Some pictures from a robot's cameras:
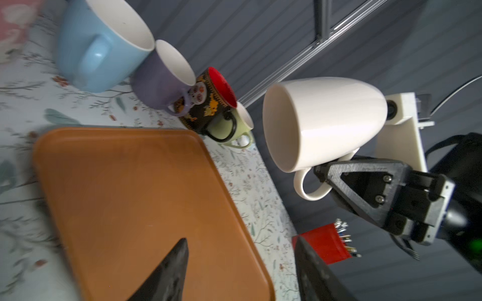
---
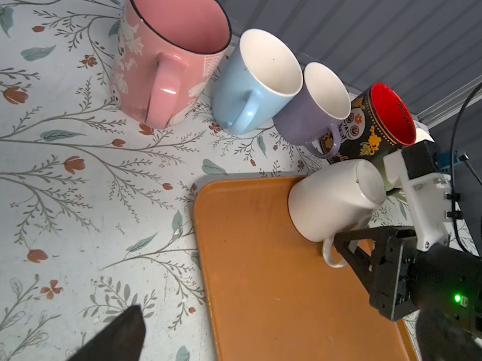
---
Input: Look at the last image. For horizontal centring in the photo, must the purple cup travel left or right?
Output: Left.
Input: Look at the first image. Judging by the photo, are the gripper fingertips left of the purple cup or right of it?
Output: Right.
